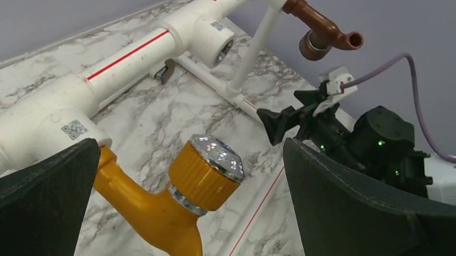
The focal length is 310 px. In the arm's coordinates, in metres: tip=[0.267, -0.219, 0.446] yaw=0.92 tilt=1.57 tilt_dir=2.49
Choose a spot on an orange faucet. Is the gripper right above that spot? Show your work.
Orange faucet: at (162, 218)
Spot straight below the gripper: (181, 168)
Error right in the picture ~ -0.005 m
Error up in the picture ~ -0.018 m
Picture right, in the arm's axes = (cos(yaw), sin(yaw)) = (cos(0.92), sin(0.92)) = (0.606, 0.796)
Picture up, in the arm's axes = (-sin(yaw), cos(yaw)) = (-0.796, 0.606)
Move = error right * picture right + error up * picture up = -0.005 * (0.606, 0.796) + (-0.018) * (-0.796, 0.606) = (0.011, -0.015) m
Goal = tip + move = (0.267, -0.219) + (0.011, -0.015) = (0.278, -0.234) m
Distance to move = sqrt(0.011**2 + (-0.015)**2) = 0.019 m
Lined up (within 0.02 m)? 0.019 < 0.02, so yes
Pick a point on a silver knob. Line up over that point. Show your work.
Silver knob: at (216, 154)
Spot straight below the gripper: (181, 168)
Error right in the picture ~ 0.016 m
Error up in the picture ~ 0.005 m
Picture right, in the arm's axes = (cos(yaw), sin(yaw)) = (cos(0.92), sin(0.92)) = (0.606, 0.796)
Picture up, in the arm's axes = (-sin(yaw), cos(yaw)) = (-0.796, 0.606)
Move = error right * picture right + error up * picture up = 0.016 * (0.606, 0.796) + 0.005 * (-0.796, 0.606) = (0.006, 0.016) m
Goal = tip + move = (0.267, -0.219) + (0.006, 0.016) = (0.273, -0.203) m
Distance to move = sqrt(0.006**2 + 0.016**2) = 0.017 m
Lined up before the move (within 0.02 m)? 0.017 < 0.02, so yes
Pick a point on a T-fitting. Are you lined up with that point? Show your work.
T-fitting: at (36, 131)
Spot straight below the gripper: (181, 168)
Error right in the picture ~ -0.082 m
Error up in the picture ~ 0.020 m
Picture right, in the arm's axes = (cos(yaw), sin(yaw)) = (cos(0.92), sin(0.92)) = (0.606, 0.796)
Picture up, in the arm's axes = (-sin(yaw), cos(yaw)) = (-0.796, 0.606)
Move = error right * picture right + error up * picture up = -0.082 * (0.606, 0.796) + 0.020 * (-0.796, 0.606) = (-0.066, -0.053) m
Goal = tip + move = (0.267, -0.219) + (-0.066, -0.053) = (0.201, -0.272) m
Distance to move = sqrt((-0.066)**2 + (-0.053)**2) = 0.085 m
Lined up (within 0.02 m)? 0.085 >= 0.02, so no
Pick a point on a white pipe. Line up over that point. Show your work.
White pipe: at (131, 55)
Spot straight below the gripper: (181, 168)
Error right in the picture ~ -0.041 m
Error up in the picture ~ 0.095 m
Picture right, in the arm's axes = (cos(yaw), sin(yaw)) = (cos(0.92), sin(0.92)) = (0.606, 0.796)
Picture up, in the arm's axes = (-sin(yaw), cos(yaw)) = (-0.796, 0.606)
Move = error right * picture right + error up * picture up = -0.041 * (0.606, 0.796) + 0.095 * (-0.796, 0.606) = (-0.100, 0.025) m
Goal = tip + move = (0.267, -0.219) + (-0.100, 0.025) = (0.167, -0.194) m
Distance to move = sqrt((-0.100)**2 + 0.025**2) = 0.103 m
Lined up before the move (within 0.02 m)? 0.103 >= 0.02, so no
